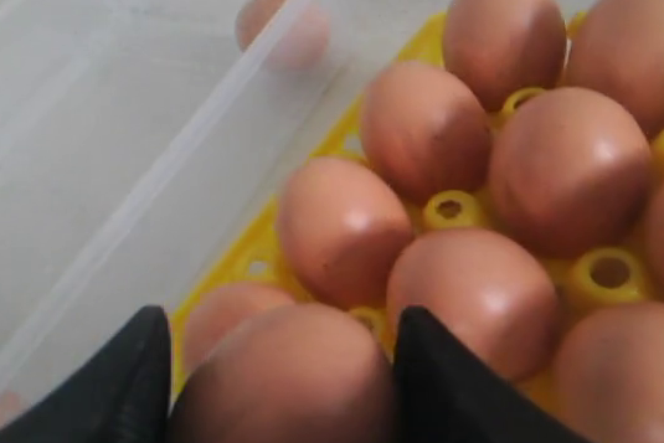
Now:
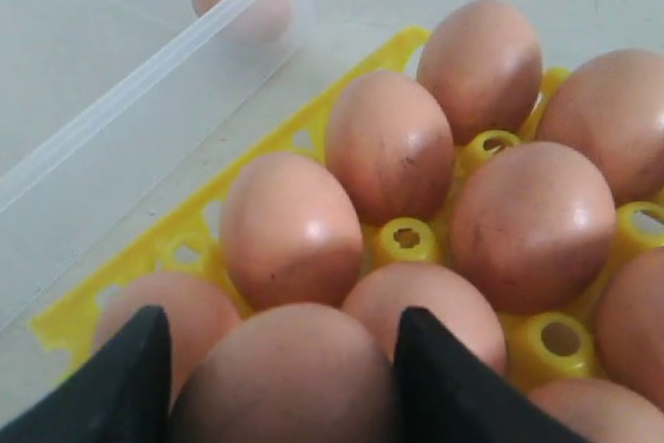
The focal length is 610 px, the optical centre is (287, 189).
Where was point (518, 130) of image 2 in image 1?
[554, 80]
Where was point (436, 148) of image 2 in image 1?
[462, 120]
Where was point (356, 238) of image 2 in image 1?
[400, 219]
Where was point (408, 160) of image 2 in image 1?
[436, 138]
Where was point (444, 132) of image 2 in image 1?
[470, 103]
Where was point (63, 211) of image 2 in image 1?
[161, 252]
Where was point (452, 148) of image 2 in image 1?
[482, 115]
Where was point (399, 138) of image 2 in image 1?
[423, 120]
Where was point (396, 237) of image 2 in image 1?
[439, 210]
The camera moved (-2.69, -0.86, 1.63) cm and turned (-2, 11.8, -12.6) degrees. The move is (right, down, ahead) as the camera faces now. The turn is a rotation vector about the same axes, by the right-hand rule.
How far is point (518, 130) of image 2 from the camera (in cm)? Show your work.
Match in image 1: (554, 80)
Lens distortion: small
Without the rotation = (554, 80) rotated by (2, -11.8, 12.6) degrees = (435, 110)
Parallax in x = 435 - 518 = -83 px
Pixels from centre = 435 - 287 = 148 px
Depth = (focal length × move right - pixels from centre × move ahead) / parallax = (610 × (-2.69) - 148 × 1.63) / (-83) = (-1640.9 - 241.24) / (-83) = -1882.14 / (-83) = 22.7 cm
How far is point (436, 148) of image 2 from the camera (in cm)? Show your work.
Match in image 1: (462, 120)
Lens distortion: small
Without the rotation = (462, 120) rotated by (2, -11.8, 12.6) degrees = (346, 127)
Parallax in x = 346 - 436 = -90 px
Pixels from centre = 346 - 287 = 59 px
Depth = (focal length × move right - pixels from centre × move ahead) / parallax = (610 × (-2.69) - 59 × 1.63) / (-90) = (-1640.9 - 96.17) / (-90) = -1737.07 / (-90) = 19.3 cm
